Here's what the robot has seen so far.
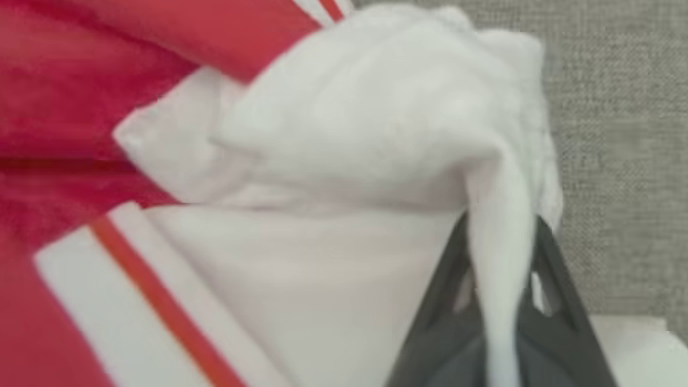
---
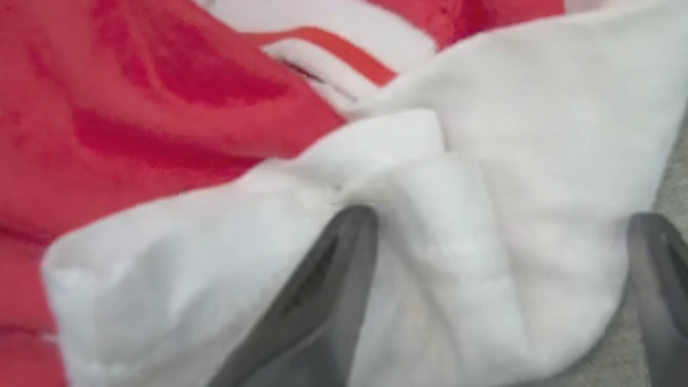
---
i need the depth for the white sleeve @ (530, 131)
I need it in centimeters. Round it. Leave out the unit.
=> 10
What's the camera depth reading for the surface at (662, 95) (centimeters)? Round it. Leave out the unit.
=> 9
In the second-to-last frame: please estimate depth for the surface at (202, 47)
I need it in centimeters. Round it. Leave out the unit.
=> 13
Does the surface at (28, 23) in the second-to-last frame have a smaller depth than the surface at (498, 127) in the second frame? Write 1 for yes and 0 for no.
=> 0
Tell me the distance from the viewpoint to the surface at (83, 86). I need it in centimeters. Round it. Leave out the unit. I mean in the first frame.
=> 14
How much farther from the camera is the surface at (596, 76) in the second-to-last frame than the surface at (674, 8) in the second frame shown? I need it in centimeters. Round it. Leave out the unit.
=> 5
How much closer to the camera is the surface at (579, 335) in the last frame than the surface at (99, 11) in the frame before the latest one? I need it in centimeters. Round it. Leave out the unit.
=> 4
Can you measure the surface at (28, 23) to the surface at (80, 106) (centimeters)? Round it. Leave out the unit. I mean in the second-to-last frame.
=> 2
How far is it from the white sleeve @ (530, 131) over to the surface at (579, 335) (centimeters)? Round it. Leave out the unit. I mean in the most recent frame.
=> 3
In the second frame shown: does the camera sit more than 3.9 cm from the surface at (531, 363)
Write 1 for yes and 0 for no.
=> 1
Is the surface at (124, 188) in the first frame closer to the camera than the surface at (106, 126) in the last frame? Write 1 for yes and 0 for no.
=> 0
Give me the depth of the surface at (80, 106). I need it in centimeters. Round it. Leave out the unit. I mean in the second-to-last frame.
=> 14
